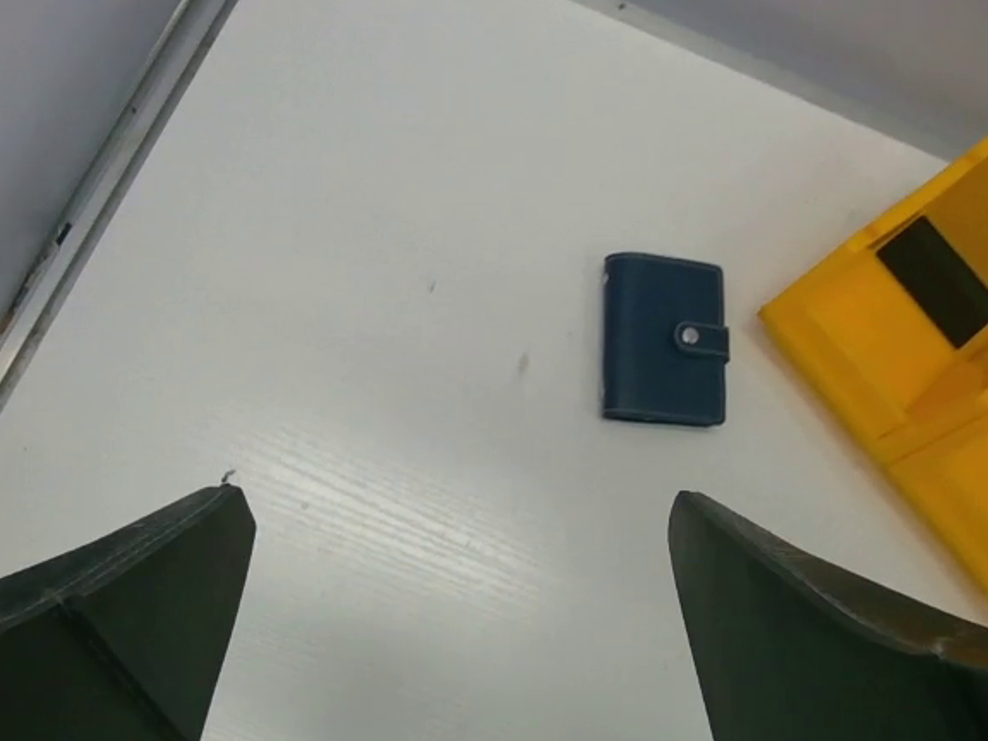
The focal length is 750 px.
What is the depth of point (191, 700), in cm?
12.1
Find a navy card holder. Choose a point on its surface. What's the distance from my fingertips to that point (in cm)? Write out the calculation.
Where the fingertips would meet: at (456, 503), depth ≈ 14.9 cm
Navy card holder: at (664, 333), depth ≈ 45.1 cm
Forward = object depth − fingertip depth = 45.1 − 14.9 = 30.2 cm
Right of the fingertips ≈ 11.6 cm
Down from the fingertips ≈ -6.9 cm
Total distance = √(forward² + right² + down²) = √(30.2² + 11.6² + (-6.9)²) = 33.1 cm
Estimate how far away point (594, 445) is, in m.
0.450
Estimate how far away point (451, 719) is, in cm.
40.6
